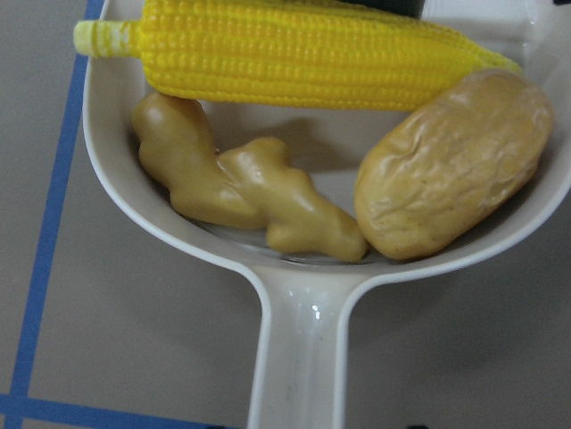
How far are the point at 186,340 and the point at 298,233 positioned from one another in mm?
82

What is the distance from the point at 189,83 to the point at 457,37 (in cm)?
11.9

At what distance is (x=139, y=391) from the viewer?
0.210 metres

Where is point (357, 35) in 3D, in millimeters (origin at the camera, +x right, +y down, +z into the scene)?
(30, -76, 173)

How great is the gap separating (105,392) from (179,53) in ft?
0.554

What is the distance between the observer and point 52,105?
240mm

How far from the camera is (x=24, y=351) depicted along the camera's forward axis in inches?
8.58

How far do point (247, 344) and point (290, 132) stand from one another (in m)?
0.112

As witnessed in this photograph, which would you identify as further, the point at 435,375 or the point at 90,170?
the point at 90,170

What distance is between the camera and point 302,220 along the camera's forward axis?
186 millimetres

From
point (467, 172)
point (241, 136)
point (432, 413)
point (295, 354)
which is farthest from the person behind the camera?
point (241, 136)

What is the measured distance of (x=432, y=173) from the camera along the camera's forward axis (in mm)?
161

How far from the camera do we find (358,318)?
0.207m

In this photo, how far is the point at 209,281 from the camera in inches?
8.50

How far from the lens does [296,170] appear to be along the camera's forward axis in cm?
19.2

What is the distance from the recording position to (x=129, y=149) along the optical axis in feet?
0.639

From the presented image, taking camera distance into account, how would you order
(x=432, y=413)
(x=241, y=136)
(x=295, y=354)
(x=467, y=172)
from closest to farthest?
(x=295, y=354), (x=467, y=172), (x=432, y=413), (x=241, y=136)

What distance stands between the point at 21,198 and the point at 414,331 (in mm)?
223

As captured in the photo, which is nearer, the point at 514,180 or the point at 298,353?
the point at 298,353

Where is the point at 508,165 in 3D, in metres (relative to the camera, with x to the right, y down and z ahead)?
(0.085, -0.020, 0.160)

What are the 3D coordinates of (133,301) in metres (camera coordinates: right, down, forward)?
(-0.080, 0.044, 0.218)

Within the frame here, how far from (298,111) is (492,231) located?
0.116 meters

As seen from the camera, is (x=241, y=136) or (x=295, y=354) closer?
(x=295, y=354)
